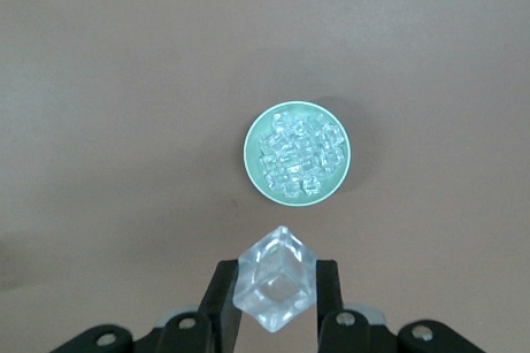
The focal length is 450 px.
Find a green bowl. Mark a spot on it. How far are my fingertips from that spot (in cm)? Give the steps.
Where the fingertips would meet: pixel (276, 284), depth ≈ 16.4 cm
Green bowl: pixel (294, 151), depth ≈ 58.0 cm
Ahead = object depth - fingertip depth = 58.0 - 16.4 = 41.6 cm
Right of the fingertips ≈ -0.4 cm
Down from the fingertips ≈ -2.3 cm
Distance = √(ahead² + right² + down²) = √(41.6² + (-0.4)² + (-2.3)²) = 41.7 cm
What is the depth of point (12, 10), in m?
0.603
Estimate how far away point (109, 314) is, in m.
0.648
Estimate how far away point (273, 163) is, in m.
0.582
